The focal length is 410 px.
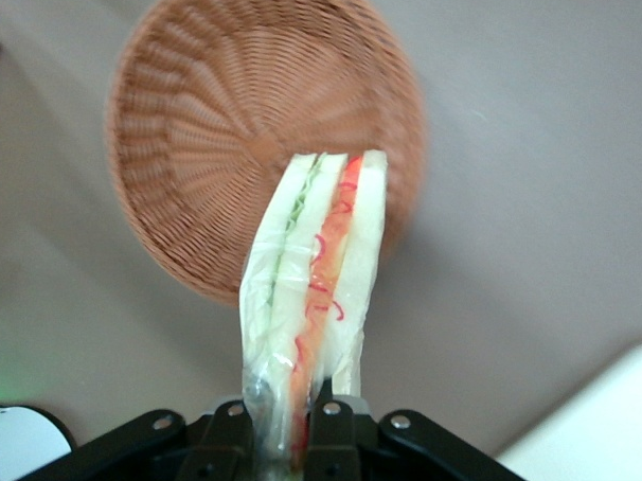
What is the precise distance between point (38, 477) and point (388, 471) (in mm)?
81

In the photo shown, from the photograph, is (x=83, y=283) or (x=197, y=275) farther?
(x=83, y=283)

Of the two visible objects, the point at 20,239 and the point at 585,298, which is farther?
the point at 20,239

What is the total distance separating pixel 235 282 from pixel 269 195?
9.1 centimetres

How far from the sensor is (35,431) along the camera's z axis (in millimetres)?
526

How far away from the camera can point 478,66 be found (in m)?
0.348

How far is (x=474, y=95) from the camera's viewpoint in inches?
13.92

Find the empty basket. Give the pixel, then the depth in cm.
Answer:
(213,121), 40.7 cm

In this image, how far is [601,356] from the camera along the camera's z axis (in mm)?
369

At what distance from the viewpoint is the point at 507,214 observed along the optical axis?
36.6cm

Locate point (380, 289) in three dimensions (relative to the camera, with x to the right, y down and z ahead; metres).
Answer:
(0.060, 0.049, 0.409)

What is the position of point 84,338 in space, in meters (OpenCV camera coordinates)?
(-0.297, 0.123, 0.515)

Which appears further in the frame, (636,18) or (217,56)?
(217,56)

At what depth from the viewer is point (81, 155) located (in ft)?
1.523

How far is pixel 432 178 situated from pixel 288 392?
0.287m

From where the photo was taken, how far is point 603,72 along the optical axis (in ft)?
1.074

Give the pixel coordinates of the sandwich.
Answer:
[316,274]

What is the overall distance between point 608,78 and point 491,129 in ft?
0.311

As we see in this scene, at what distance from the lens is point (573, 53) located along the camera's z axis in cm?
33.0
